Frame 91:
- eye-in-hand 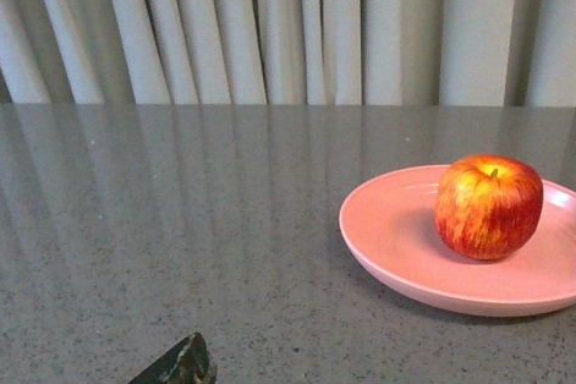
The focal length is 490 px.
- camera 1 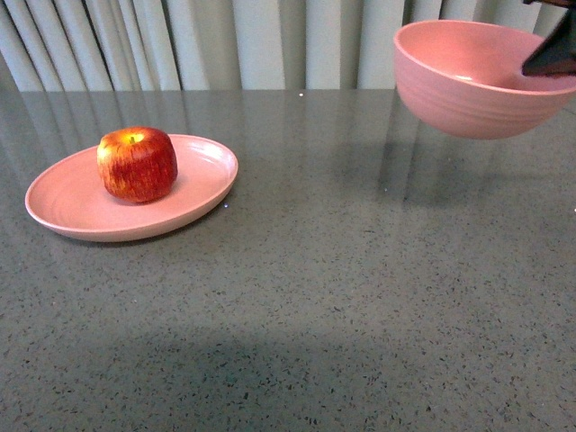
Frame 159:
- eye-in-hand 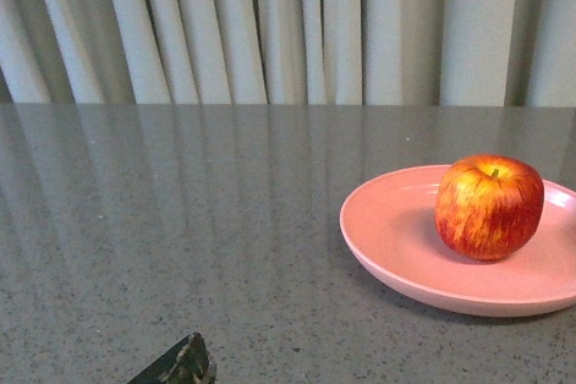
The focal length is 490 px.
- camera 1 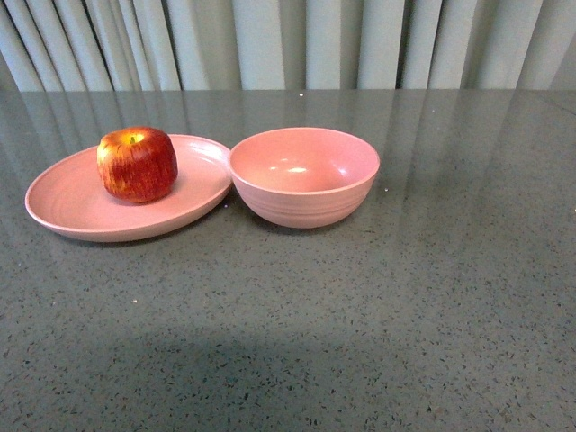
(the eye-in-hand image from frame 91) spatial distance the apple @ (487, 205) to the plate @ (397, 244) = 7.7 centimeters.
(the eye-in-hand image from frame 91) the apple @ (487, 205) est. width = 6.8 centimeters.
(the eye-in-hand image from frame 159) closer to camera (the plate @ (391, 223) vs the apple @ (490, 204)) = The apple.
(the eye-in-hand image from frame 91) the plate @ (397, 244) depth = 35.3 centimeters.
